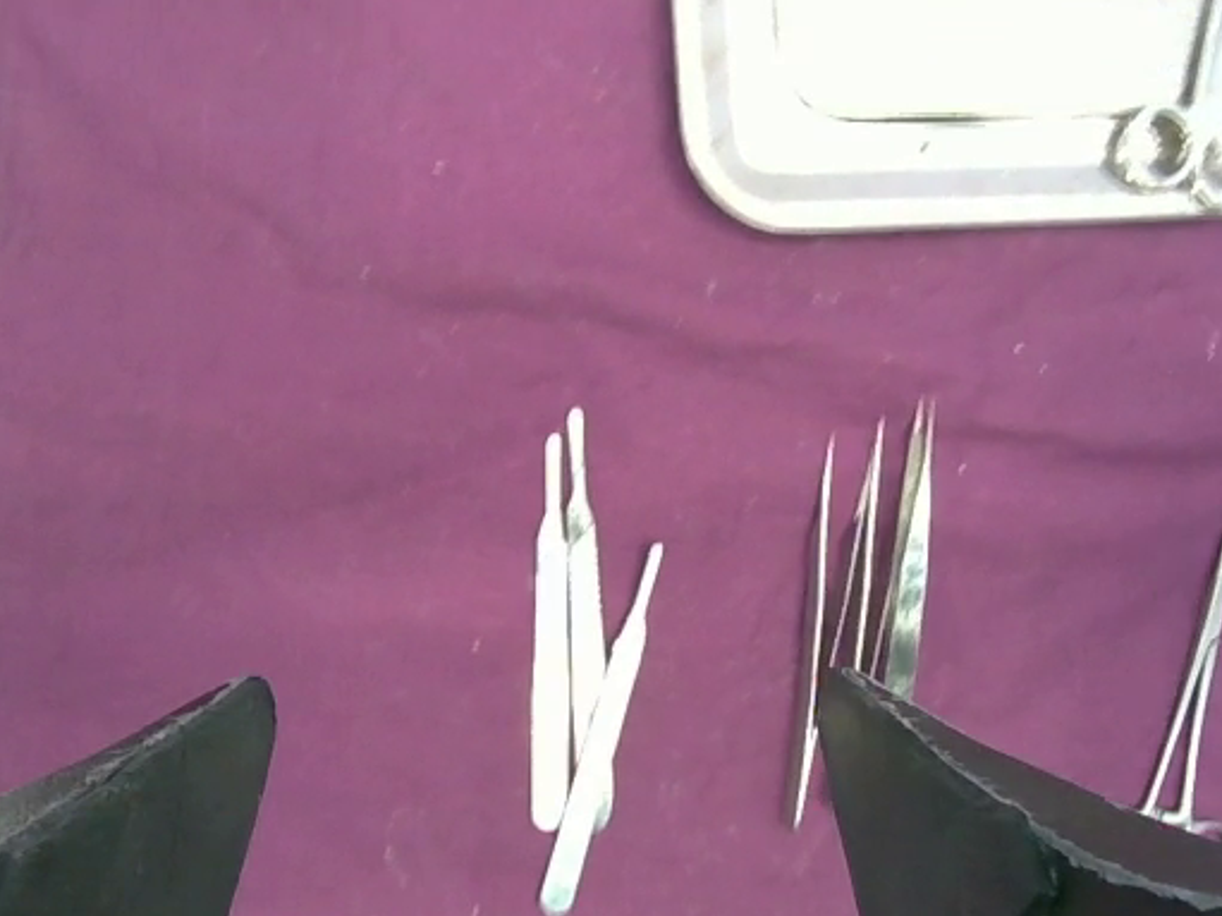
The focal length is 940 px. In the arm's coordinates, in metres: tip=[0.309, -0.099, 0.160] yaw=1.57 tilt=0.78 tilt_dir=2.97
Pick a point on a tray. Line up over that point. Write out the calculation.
Tray: pixel (900, 87)
Where the gripper would land: (486, 571)
Offset right in the picture: about 0.135 m
Offset up in the picture: about 0.159 m
Picture right, in the arm's axes = (cos(yaw), sin(yaw)) = (cos(1.57), sin(1.57)) = (0.001, 1.000)
Picture up, in the arm's axes = (-sin(yaw), cos(yaw)) = (-1.000, 0.001)
Move = offset right * picture right + offset up * picture up = 0.135 * (0.001, 1.000) + 0.159 * (-1.000, 0.001) = (-0.159, 0.135) m
New position = tip + move = (0.309, -0.099) + (-0.159, 0.135) = (0.150, 0.036) m
Length of the move = sqrt((-0.159)^2 + 0.135^2) = 0.209 m
Lined up before moving (within 0.02 m)? 0.209 >= 0.02, so no
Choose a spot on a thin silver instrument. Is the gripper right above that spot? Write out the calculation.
Thin silver instrument: pixel (570, 847)
Where the gripper would land: (486, 571)
Offset right in the picture: about 0.027 m
Offset up in the picture: about -0.092 m
Picture right, in the arm's axes = (cos(yaw), sin(yaw)) = (cos(1.57), sin(1.57)) = (0.001, 1.000)
Picture up, in the arm's axes = (-sin(yaw), cos(yaw)) = (-1.000, 0.001)
Move = offset right * picture right + offset up * picture up = 0.027 * (0.001, 1.000) + (-0.092) * (-1.000, 0.001) = (0.092, 0.027) m
New position = tip + move = (0.309, -0.099) + (0.092, 0.027) = (0.401, -0.072) m
Length of the move = sqrt(0.092^2 + 0.027^2) = 0.096 m
Lined up (within 0.02 m)? 0.096 >= 0.02, so no
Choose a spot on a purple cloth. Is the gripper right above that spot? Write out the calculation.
Purple cloth: pixel (326, 218)
Where the gripper would land: (486, 571)
Offset right in the picture: about -0.048 m
Offset up in the picture: about 0.105 m
Picture right, in the arm's axes = (cos(yaw), sin(yaw)) = (cos(1.57), sin(1.57)) = (0.001, 1.000)
Picture up, in the arm's axes = (-sin(yaw), cos(yaw)) = (-1.000, 0.001)
Move = offset right * picture right + offset up * picture up = -0.048 * (0.001, 1.000) + 0.105 * (-1.000, 0.001) = (-0.105, -0.048) m
New position = tip + move = (0.309, -0.099) + (-0.105, -0.048) = (0.204, -0.147) m
Length of the move = sqrt((-0.105)^2 + (-0.048)^2) = 0.115 m
Lined up (within 0.02 m)? 0.115 >= 0.02, so no
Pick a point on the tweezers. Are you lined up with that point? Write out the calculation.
Tweezers: pixel (895, 637)
Where the gripper would land: (486, 571)
Offset right in the picture: about 0.139 m
Offset up in the picture: about -0.024 m
Picture right, in the arm's axes = (cos(yaw), sin(yaw)) = (cos(1.57), sin(1.57)) = (0.001, 1.000)
Picture up, in the arm's axes = (-sin(yaw), cos(yaw)) = (-1.000, 0.001)
Move = offset right * picture right + offset up * picture up = 0.139 * (0.001, 1.000) + (-0.024) * (-1.000, 0.001) = (0.024, 0.139) m
New position = tip + move = (0.309, -0.099) + (0.024, 0.139) = (0.333, 0.040) m
Length of the move = sqrt(0.024^2 + 0.139^2) = 0.141 m
Lined up (within 0.02 m)? 0.141 >= 0.02, so no
